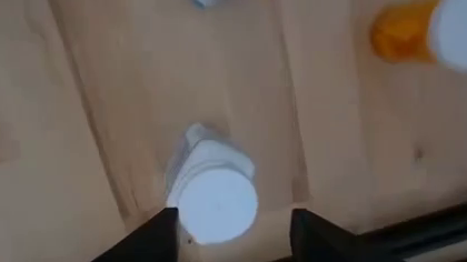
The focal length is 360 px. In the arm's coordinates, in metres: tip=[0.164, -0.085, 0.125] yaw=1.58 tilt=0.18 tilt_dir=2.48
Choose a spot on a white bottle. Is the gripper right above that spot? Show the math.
White bottle: pixel (211, 169)
Where the gripper would land: (216, 183)
Gap right in the image ≈ -0.002 m
Gap up in the image ≈ 0.006 m
Image right, in the arm's axes = (cos(yaw), sin(yaw)) = (cos(1.58), sin(1.58)) = (-0.009, 1.000)
Image up, in the arm's axes = (-sin(yaw), cos(yaw)) = (-1.000, -0.009)
Move = gap right · image right + gap up · image up = -0.002 · (-0.009, 1.000) + 0.006 · (-1.000, -0.009) = (-0.006, -0.002) m
Goal = tip + move = (0.164, -0.085) + (-0.006, -0.002) = (0.158, -0.087) m
Length of the move = √((-0.006)² + (-0.002)²) = 0.006 m
Lined up (within 0.02 m)? 0.006 < 0.02, so yes
